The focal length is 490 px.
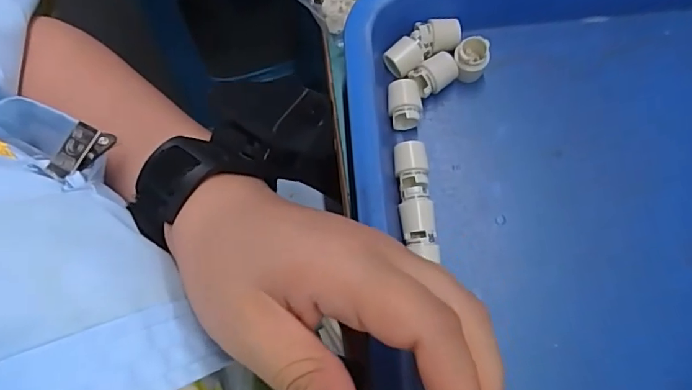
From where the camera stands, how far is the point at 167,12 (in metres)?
0.74

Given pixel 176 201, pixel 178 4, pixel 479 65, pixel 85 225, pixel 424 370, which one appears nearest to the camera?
pixel 424 370

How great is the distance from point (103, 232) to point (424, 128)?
0.20 m

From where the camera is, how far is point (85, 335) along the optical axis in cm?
15.7

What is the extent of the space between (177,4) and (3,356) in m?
0.69

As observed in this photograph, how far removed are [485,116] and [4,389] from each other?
0.28m

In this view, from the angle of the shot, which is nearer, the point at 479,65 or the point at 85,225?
the point at 85,225

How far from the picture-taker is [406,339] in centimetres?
14.3

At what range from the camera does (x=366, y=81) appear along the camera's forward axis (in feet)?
1.03

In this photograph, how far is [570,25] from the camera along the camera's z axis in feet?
1.09

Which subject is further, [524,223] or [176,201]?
[524,223]

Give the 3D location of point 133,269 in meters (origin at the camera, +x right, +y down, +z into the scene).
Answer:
(-0.078, 0.027, 0.180)

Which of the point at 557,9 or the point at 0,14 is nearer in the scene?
the point at 0,14

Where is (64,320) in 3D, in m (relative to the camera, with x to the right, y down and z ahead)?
(-0.089, 0.039, 0.155)

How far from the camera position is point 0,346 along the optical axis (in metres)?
0.14

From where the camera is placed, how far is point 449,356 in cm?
14.0

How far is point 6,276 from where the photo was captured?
15.0 cm

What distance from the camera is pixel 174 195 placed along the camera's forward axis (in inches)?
7.93

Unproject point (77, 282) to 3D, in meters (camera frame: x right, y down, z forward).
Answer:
(-0.089, 0.029, 0.163)

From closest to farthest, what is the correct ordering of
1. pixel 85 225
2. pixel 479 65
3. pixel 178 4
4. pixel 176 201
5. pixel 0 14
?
pixel 85 225
pixel 176 201
pixel 0 14
pixel 479 65
pixel 178 4

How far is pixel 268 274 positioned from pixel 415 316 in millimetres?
50

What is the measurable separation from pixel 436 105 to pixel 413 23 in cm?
5.5
